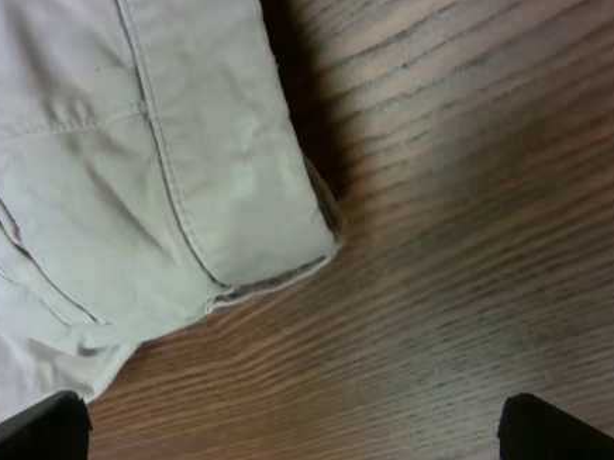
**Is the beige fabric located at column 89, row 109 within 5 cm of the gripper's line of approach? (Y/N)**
N.

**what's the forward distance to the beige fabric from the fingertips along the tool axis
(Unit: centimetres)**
10.7 cm.

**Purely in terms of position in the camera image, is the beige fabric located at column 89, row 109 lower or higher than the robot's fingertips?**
Higher.

